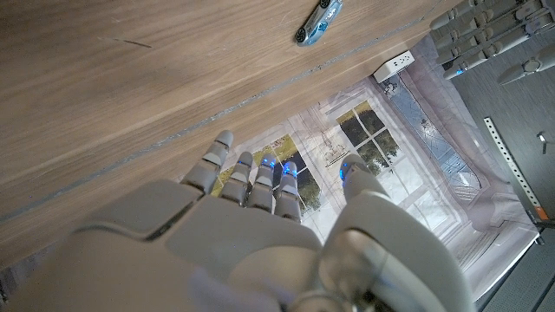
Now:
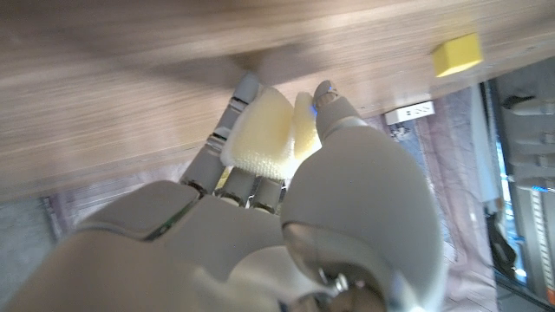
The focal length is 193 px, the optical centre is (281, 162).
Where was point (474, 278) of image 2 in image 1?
[502, 198]
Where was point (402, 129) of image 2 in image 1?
[391, 85]
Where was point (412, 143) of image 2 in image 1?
[403, 95]
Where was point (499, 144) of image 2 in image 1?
hidden
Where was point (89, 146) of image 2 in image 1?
[126, 24]
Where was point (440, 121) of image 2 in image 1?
[419, 69]
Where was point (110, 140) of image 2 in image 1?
[159, 12]
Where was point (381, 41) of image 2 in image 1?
out of view
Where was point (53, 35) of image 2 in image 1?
out of view
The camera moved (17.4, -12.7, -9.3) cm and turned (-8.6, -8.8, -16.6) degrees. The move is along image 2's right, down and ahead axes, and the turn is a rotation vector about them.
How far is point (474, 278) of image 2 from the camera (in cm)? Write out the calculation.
Same point in image 1: (502, 198)
Lens distortion: small, but non-square pixels can throw off triangulation
Depth by eye ~ 74.6 cm
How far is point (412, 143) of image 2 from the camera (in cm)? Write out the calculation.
Same point in image 1: (403, 95)
Lens distortion: small
Corrected for the turn = (403, 95) rotated by (8.6, 8.8, 16.6) degrees = (480, 100)
Parallax in x = 480 - 412 = 68 px
Pixels from centre = 480 - 281 = 199 px
Depth = (focal length * move right - pixels from centre * move ahead) / parallax = (193 * 17.4 - 199 * (-9.3)) / 68 = (3358.2 - (-1850.7)) / 68 = 5208.9 / 68 = 76.6 cm
